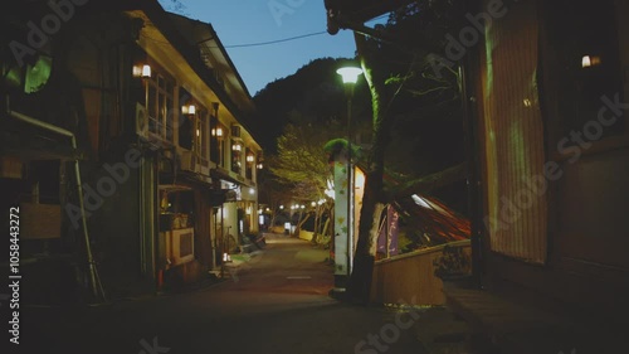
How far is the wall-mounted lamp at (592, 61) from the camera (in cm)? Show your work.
Edges: (581, 62), (601, 59)
Actual size: about 21.8 cm
Apparent size = sqrt((601 - 581)^2 + (62 - 59)^2) = 20 px
Focal length: about 490 px
Depth = focal length * actual size / apparent size = 490 * 21.8 / 20 = 534.1 cm
